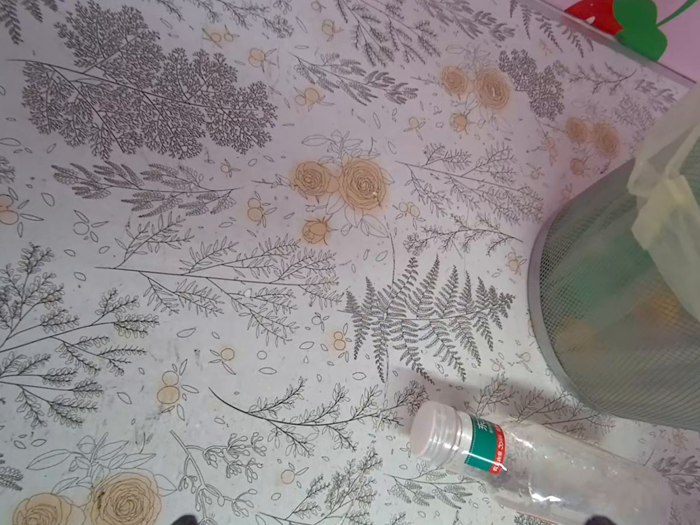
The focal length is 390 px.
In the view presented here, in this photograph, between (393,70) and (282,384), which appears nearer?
(282,384)

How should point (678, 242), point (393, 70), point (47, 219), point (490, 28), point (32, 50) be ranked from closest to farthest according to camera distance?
point (678, 242) < point (47, 219) < point (32, 50) < point (393, 70) < point (490, 28)

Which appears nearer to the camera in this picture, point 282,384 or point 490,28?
point 282,384

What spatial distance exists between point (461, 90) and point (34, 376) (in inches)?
14.98

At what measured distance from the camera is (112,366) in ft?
0.854

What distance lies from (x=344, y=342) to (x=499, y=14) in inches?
13.68

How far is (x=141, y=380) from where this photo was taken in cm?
26.1

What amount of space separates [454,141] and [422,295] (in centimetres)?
13.8

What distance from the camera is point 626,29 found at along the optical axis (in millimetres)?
451

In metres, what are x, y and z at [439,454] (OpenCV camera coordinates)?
(0.060, 0.122, 0.247)

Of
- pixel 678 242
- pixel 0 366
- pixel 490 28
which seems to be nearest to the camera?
pixel 678 242

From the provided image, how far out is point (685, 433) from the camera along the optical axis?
34.5 centimetres

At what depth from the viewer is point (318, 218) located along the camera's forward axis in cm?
31.2

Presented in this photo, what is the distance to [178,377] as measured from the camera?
26.6 centimetres

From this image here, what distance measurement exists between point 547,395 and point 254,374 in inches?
9.74

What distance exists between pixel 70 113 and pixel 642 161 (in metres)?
0.363

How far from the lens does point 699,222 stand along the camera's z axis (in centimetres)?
18.0

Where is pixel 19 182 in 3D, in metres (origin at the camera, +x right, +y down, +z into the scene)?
(-0.200, -0.044, 0.276)

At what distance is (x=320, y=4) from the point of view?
0.357m

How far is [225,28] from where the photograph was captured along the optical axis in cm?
33.2

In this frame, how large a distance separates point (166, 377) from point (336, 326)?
0.375ft

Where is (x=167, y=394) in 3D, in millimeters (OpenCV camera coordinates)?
(-116, 81, 262)

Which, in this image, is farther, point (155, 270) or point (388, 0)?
point (388, 0)
